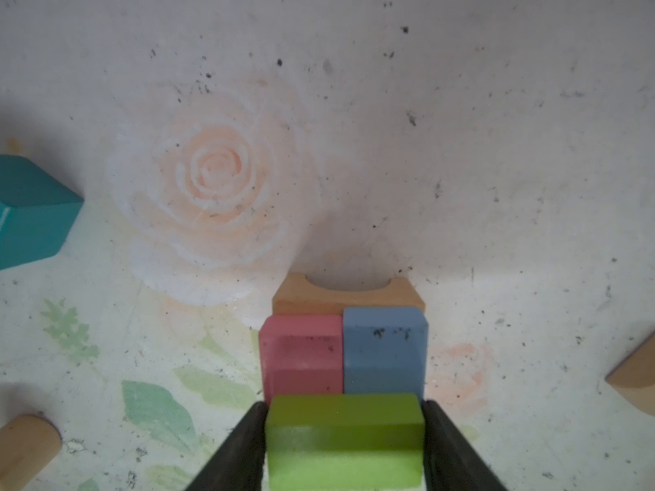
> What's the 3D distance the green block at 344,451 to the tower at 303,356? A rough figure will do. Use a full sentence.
A string stretched from the green block at 344,451 to the tower at 303,356 would measure 29 millimeters.
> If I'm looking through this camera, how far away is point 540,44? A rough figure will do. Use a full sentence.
Point 540,44 has a depth from the camera of 109 millimeters.
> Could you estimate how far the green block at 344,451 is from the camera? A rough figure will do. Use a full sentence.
The green block at 344,451 has a depth from the camera of 82 millimeters.
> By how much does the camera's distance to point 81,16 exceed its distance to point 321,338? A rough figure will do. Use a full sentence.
From the viewpoint, point 81,16 is farther than point 321,338 by approximately 28 millimeters.
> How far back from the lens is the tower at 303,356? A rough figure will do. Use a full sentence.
The range from the camera to the tower at 303,356 is 92 millimeters.
